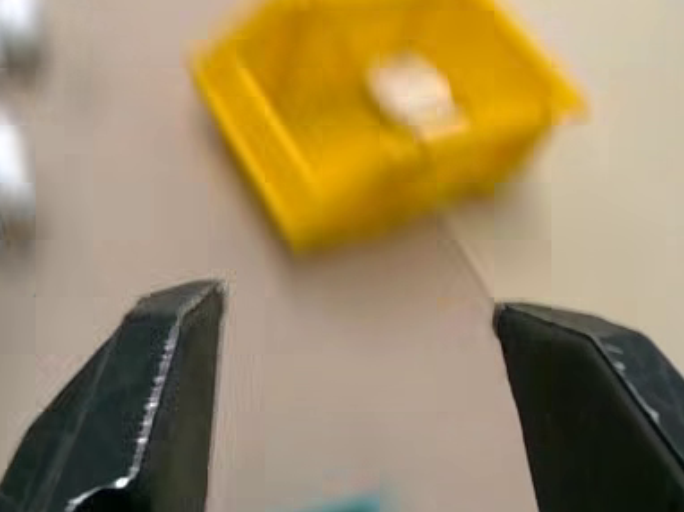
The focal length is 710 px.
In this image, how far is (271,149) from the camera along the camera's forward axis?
12.46 inches

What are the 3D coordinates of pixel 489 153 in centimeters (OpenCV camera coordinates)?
(7.2, -5.0, 34.8)

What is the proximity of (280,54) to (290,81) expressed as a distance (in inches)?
0.88

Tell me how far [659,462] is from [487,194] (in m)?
0.36

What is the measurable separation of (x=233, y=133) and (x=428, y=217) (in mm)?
117

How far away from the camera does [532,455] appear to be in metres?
0.09

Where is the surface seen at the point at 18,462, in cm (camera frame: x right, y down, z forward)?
(-2.8, 1.8, 5.9)

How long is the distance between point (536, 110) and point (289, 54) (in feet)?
0.41

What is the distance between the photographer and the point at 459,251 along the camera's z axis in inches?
14.97

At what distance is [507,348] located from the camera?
0.10 meters

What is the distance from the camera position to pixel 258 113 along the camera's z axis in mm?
320

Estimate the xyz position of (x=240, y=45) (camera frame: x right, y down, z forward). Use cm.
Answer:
(-4.8, -10.0, 33.3)

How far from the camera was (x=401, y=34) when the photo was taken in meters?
0.40

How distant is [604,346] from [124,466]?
4.8 cm

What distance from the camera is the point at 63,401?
0.06m

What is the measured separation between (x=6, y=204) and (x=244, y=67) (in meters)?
0.13

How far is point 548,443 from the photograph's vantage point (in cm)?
8.5

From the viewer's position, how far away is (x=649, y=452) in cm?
6.4
